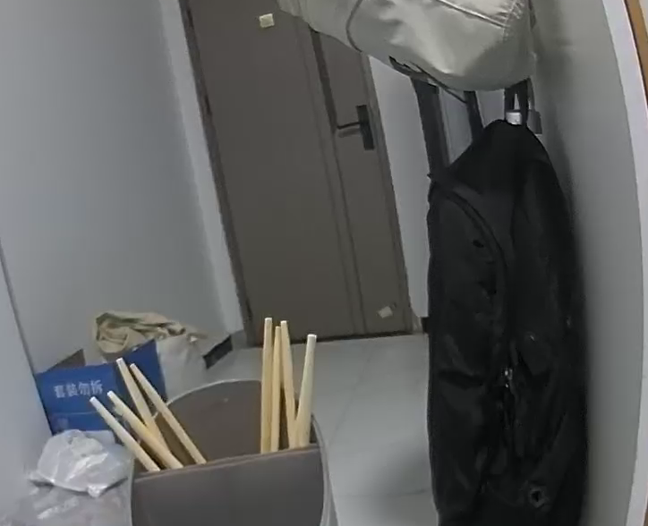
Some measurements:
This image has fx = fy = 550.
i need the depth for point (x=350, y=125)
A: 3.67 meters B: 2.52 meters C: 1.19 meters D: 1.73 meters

B: 2.52 meters

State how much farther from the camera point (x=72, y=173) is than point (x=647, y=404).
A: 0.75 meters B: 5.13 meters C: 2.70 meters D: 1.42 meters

D: 1.42 meters

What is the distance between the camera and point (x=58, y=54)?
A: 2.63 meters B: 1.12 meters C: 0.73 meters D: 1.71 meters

D: 1.71 meters

